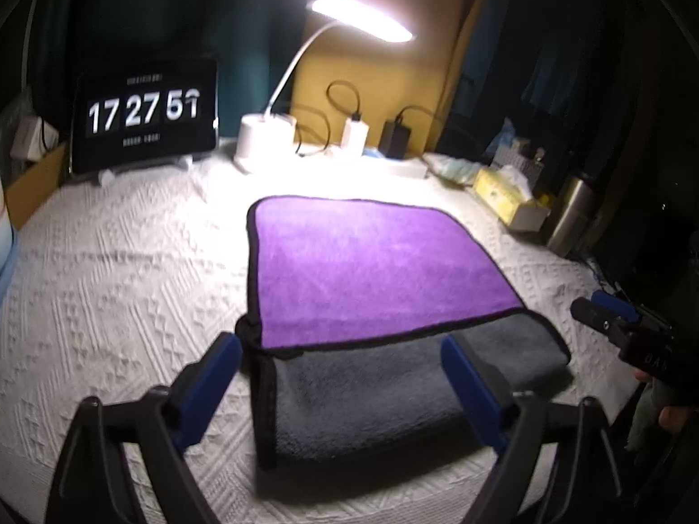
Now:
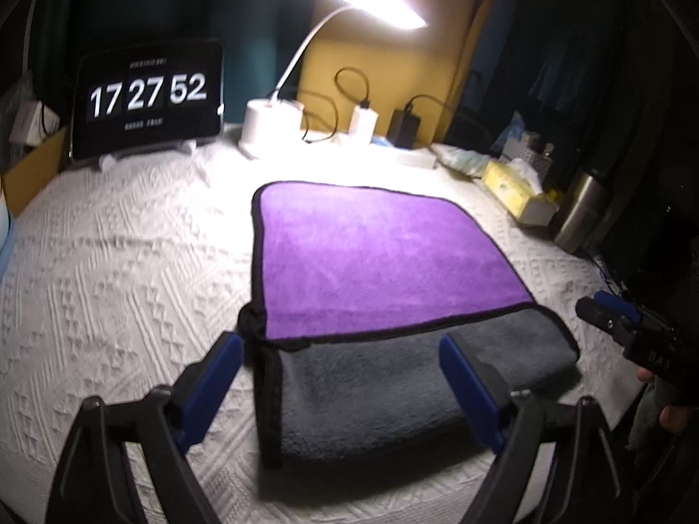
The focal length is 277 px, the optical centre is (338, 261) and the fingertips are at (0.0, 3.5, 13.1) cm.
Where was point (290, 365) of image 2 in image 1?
[284, 372]
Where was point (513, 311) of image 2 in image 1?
[502, 316]
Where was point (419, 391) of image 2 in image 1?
[406, 395]
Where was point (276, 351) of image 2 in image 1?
[271, 359]
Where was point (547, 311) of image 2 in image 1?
[537, 315]
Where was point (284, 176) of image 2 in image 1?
[278, 191]
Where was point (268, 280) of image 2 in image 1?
[263, 292]
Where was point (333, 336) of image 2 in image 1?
[325, 344]
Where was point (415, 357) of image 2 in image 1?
[403, 363]
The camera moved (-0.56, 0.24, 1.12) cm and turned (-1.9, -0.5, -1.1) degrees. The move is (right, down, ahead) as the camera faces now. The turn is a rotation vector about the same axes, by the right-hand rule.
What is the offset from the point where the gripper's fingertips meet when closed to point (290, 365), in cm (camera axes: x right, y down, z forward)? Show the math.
Match in image 1: (284, 372)
Lens distortion: small
With the camera's turn undone = (284, 372) rotated by (1.9, 0.5, 1.1) degrees = (285, 360)
Disparity in x = 285 - 290 = -5 px, too small to triangulate
Depth: about 15.3 cm
Right of the camera: about -2.9 cm
Down from the camera: about 6.2 cm
Offset = (right, down, depth) - fingertips = (-2.9, 6.2, 15.3) - (0.0, 3.5, 13.1) = (-2.9, 2.7, 2.2) cm
Between the fingers? no
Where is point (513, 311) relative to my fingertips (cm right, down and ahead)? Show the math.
Match in image 1: (502, 316)
Lens distortion: too large to triangulate
Depth: about 24.0 cm
Right of the camera: about 18.0 cm
Down from the camera: about 5.1 cm
Offset = (right, down, depth) - fingertips = (18.0, 5.1, 24.0) - (0.0, 3.5, 13.1) = (18.0, 1.6, 10.9) cm
Between the fingers? no
